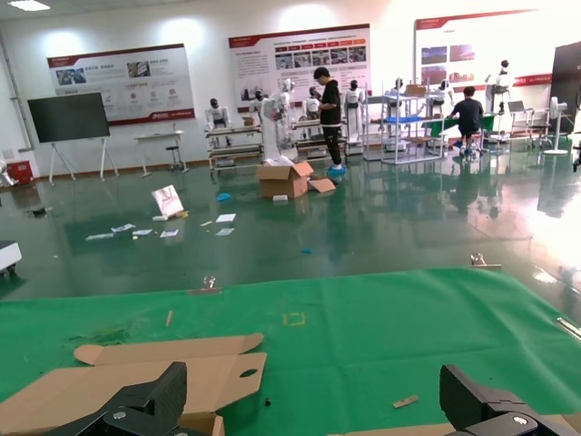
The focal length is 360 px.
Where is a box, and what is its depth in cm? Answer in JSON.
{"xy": [279, 181], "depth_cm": 416.9}
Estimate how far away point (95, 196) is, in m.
4.970
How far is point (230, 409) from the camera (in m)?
0.444
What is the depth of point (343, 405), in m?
0.435
